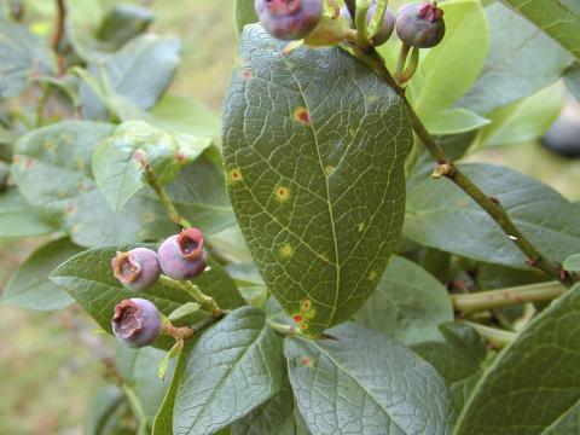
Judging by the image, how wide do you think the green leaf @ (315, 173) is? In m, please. 0.035
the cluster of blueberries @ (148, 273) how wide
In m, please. 0.016
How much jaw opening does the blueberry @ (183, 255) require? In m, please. 0.010
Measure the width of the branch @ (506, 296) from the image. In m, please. 0.004
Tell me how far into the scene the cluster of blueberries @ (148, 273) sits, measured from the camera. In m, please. 0.229
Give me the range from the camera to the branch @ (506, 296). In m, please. 0.279
